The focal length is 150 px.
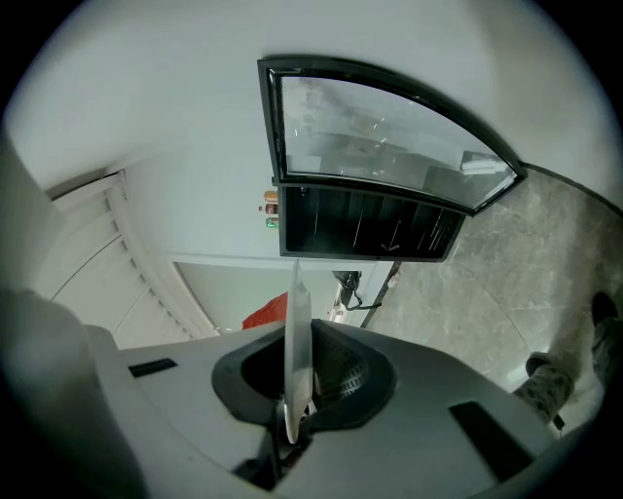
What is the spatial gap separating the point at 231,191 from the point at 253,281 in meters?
0.988

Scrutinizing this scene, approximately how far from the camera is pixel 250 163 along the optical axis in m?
0.759

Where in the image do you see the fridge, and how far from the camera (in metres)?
(366, 219), 0.943 metres

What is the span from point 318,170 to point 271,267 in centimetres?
99.0

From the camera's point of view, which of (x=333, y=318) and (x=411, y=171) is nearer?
(x=411, y=171)

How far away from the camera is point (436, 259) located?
0.781 metres

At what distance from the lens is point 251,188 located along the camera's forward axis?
33.56 inches

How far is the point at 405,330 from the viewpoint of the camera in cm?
112.4

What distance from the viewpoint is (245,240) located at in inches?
43.01

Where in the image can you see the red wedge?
(269, 313)

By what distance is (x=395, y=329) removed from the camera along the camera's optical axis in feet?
4.152

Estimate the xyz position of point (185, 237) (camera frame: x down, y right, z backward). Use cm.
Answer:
(-9.5, -110.5, -104.6)

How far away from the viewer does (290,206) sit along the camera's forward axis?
646 millimetres

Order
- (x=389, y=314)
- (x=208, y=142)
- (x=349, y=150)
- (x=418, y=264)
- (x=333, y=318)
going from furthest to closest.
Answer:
1. (x=333, y=318)
2. (x=389, y=314)
3. (x=418, y=264)
4. (x=208, y=142)
5. (x=349, y=150)

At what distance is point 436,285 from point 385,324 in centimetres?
82.9

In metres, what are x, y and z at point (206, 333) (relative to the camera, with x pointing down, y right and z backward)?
(1.713, -2.113, -2.327)

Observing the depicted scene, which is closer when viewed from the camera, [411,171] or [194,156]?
[411,171]

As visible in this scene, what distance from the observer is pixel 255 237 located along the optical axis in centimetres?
107.8

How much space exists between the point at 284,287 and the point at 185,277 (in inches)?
53.86
